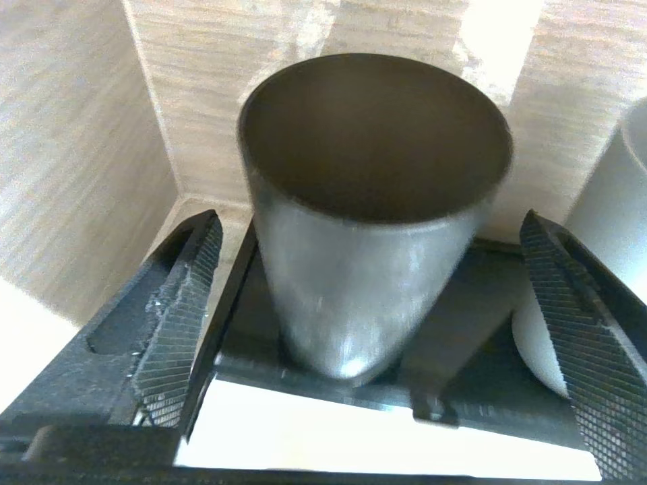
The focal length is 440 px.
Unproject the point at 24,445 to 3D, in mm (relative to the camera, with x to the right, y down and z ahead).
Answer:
(-42, 29, 61)

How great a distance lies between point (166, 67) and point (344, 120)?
121 millimetres

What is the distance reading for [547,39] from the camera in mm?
179

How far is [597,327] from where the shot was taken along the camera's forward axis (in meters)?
0.083

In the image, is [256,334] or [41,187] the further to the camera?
[256,334]

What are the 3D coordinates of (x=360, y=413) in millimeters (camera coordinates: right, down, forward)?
(16, 74, 186)

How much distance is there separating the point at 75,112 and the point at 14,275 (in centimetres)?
6.6

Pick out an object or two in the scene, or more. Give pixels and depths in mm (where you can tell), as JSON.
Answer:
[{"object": "dark cup", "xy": [369, 203]}, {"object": "black tray", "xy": [484, 323], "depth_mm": 213}]

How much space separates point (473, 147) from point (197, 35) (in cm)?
14.7

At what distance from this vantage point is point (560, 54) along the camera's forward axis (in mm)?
182

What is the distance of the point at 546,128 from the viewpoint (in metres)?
0.209

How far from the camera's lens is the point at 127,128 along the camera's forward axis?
0.208 meters

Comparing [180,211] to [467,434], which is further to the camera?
[180,211]

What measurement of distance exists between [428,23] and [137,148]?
0.490ft

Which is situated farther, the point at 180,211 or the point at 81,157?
the point at 180,211

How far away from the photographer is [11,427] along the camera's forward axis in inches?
2.43

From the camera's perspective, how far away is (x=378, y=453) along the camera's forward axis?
0.579 ft

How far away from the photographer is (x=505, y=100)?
202 mm
